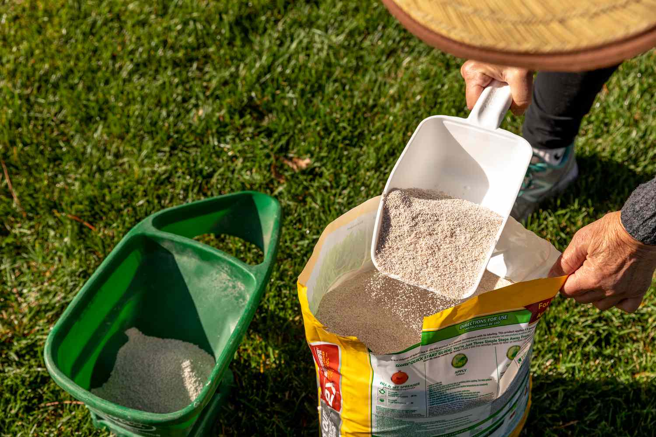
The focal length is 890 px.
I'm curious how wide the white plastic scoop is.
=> The real width of the white plastic scoop is roughly 0.16 m.
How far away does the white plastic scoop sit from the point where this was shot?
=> The camera is separated from the white plastic scoop by 1.19 m.
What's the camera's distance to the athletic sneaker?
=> The distance between the camera and the athletic sneaker comes out to 1.48 m.
